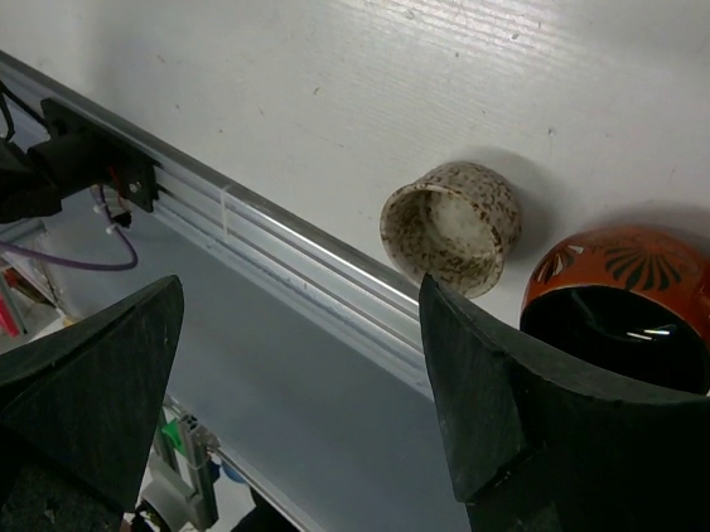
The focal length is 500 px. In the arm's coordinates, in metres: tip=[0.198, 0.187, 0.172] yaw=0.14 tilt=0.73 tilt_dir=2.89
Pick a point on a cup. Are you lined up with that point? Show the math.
Cup: at (450, 223)
Going straight down, the gripper lands at: (510, 120)
Gap right in the image ≈ -0.019 m
Gap up in the image ≈ -0.069 m
Image right, in the arm's axes = (cos(yaw), sin(yaw)) = (cos(0.14), sin(0.14)) = (0.990, 0.140)
Image up, in the arm's axes = (-sin(yaw), cos(yaw)) = (-0.140, 0.990)
Move = gap right × image right + gap up × image up = -0.019 × (0.990, 0.140) + (-0.069) × (-0.140, 0.990) = (-0.009, -0.071) m
Goal = tip + move = (0.198, 0.187) + (-0.009, -0.071) = (0.189, 0.116) m
Distance to move = √((-0.009)² + (-0.071)²) = 0.072 m
Lined up (within 0.02 m)? 0.072 ≥ 0.02, so no
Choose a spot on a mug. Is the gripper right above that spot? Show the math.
Mug: at (616, 298)
Going straight down, the gripper lands at: (510, 120)
Gap right in the image ≈ 0.075 m
Gap up in the image ≈ -0.039 m
Image right, in the arm's axes = (cos(yaw), sin(yaw)) = (cos(0.14), sin(0.14)) = (0.990, 0.140)
Image up, in the arm's axes = (-sin(yaw), cos(yaw)) = (-0.140, 0.990)
Move = gap right × image right + gap up × image up = 0.075 × (0.990, 0.140) + (-0.039) × (-0.140, 0.990) = (0.080, -0.028) m
Goal = tip + move = (0.198, 0.187) + (0.080, -0.028) = (0.278, 0.159) m
Distance to move = √(0.080² + (-0.028)²) = 0.085 m
Lined up (within 0.02 m)? 0.085 ≥ 0.02, so no
